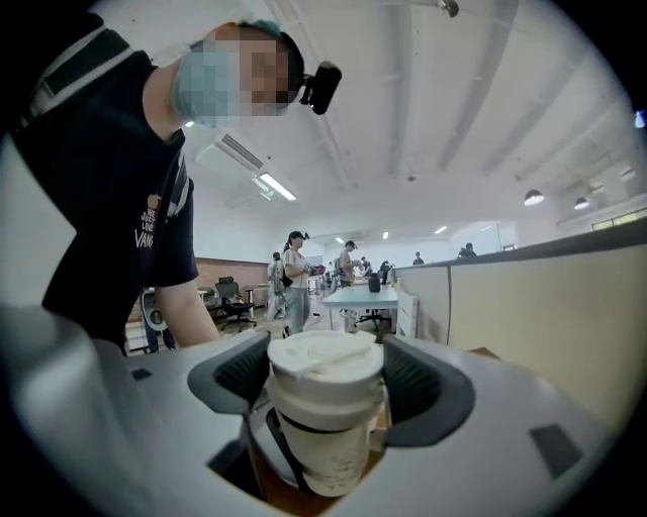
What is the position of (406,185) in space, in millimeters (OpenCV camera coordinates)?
(2169, -1998, 3562)

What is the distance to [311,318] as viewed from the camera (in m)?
3.309

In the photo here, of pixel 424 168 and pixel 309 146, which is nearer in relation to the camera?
pixel 309 146

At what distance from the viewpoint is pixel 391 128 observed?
219.6 centimetres

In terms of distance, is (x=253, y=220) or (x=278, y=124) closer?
(x=278, y=124)

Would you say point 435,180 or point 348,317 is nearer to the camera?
point 348,317

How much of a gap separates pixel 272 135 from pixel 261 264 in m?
3.598

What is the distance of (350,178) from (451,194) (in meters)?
2.714

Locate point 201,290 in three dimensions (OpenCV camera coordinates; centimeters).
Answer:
(-263.9, 64.6, 271.4)

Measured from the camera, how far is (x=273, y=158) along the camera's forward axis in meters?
2.782

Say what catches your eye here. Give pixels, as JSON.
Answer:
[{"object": "bottle", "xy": [321, 453]}, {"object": "lid", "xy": [325, 370]}]

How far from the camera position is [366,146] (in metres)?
2.689

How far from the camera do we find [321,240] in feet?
18.941

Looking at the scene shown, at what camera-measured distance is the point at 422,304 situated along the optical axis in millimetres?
937

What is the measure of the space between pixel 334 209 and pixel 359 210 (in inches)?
29.16

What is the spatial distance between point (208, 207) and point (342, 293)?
11.372 ft

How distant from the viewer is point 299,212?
472.9cm

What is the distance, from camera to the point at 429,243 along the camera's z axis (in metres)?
4.410
